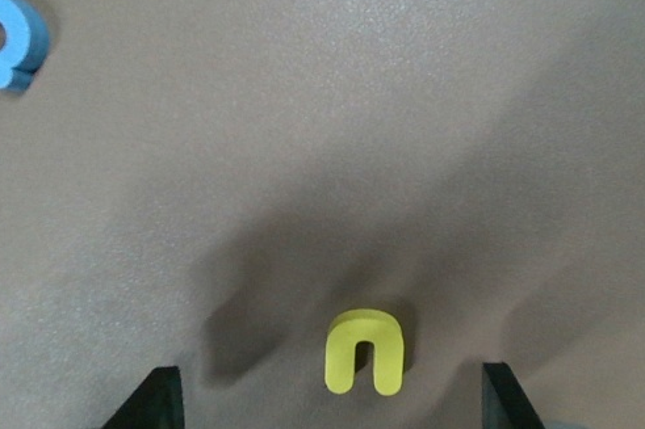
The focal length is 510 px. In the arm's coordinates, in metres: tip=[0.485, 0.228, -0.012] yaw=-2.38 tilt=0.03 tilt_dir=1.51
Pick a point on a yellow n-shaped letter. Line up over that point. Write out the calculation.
Yellow n-shaped letter: pixel (356, 326)
Spot straight below the gripper: (333, 371)
Offset right in the image ~ 0.008 m
Offset up in the image ~ 0.021 m
Image right, in the arm's axes = (cos(yaw), sin(yaw)) = (cos(-2.38), sin(-2.38)) = (-0.724, -0.690)
Image up, in the arm's axes = (-sin(yaw), cos(yaw)) = (0.690, -0.724)
Move = offset right * image right + offset up * image up = 0.008 * (-0.724, -0.690) + 0.021 * (0.690, -0.724) = (0.009, -0.021) m
New position = tip + move = (0.485, 0.228) + (0.009, -0.021) = (0.494, 0.207) m
Distance to move = sqrt(0.009**2 + (-0.021)**2) = 0.023 m
Lined up before moving (within 0.02 m)? 0.023 >= 0.02, so no
